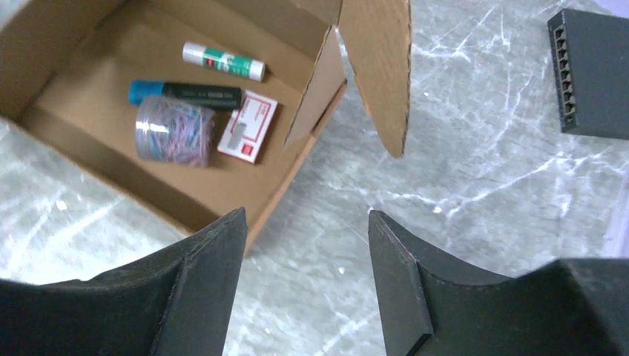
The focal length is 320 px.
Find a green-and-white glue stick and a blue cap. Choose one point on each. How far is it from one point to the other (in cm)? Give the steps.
Green-and-white glue stick: pixel (245, 67), depth ~ 32.5 cm
Blue cap: pixel (145, 88), depth ~ 30.7 cm
Gap across the image ~ 9.7 cm
Depth gap = 32.5 - 30.7 = 1.8 cm
Distance = sqrt(gap across the image**2 + depth gap**2) = sqrt(9.7**2 + 1.8**2) = 9.9 cm
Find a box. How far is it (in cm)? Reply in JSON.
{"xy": [88, 44], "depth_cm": 32.5}
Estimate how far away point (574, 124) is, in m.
0.375
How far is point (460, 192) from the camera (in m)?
0.354
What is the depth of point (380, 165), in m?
0.346
